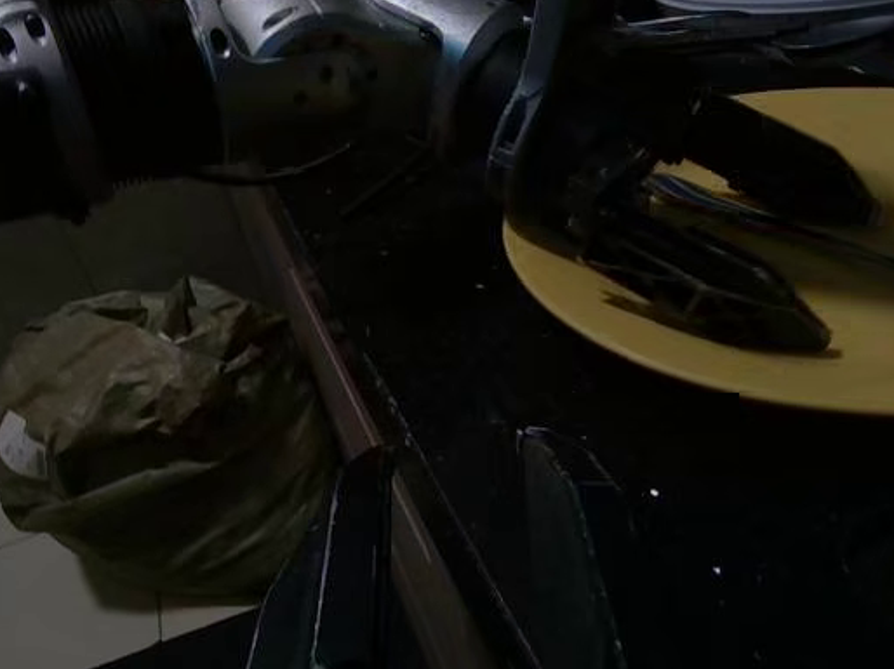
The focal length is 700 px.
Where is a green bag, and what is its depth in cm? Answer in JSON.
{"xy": [164, 442], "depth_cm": 96.4}
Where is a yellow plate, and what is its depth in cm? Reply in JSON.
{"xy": [860, 304], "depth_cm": 21.5}
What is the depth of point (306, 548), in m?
0.081
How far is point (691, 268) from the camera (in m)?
0.205
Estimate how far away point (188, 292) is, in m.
1.100
